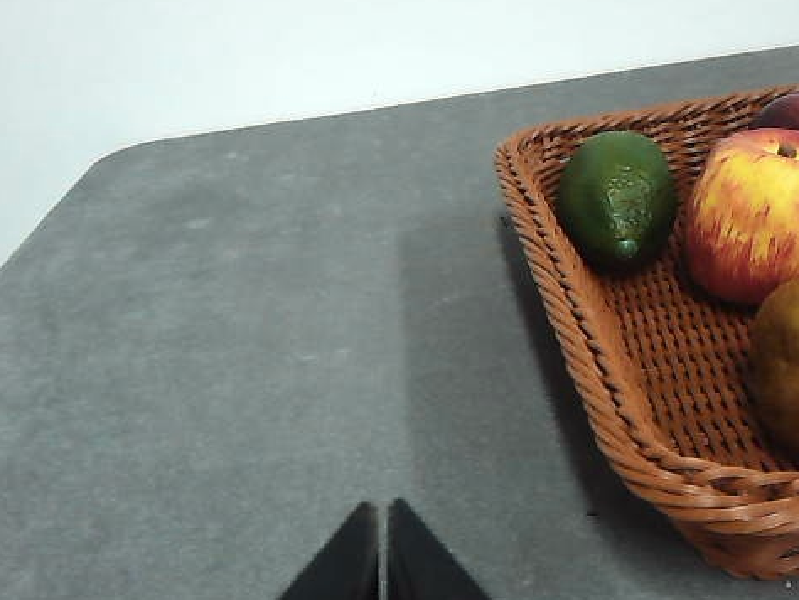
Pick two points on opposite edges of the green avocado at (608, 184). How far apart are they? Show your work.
Actual size ≈ 6.7 cm
Endpoints: (582, 144), (655, 254)
Size in the image = √((655 − 582)² + (254 − 144)²) = 132 px
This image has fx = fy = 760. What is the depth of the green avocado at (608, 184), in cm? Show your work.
Distance from the camera = focal length × actual size ÷ size in the image = 760 × 6.7 ÷ 132 = 38.6 cm
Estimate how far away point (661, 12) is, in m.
0.668
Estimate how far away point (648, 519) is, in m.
0.262
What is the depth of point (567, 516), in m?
0.268
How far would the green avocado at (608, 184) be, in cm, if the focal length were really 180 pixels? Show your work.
Distance from the camera = focal length × actual size ÷ size in the image = 180 × 6.7 ÷ 132 = 9.1 cm
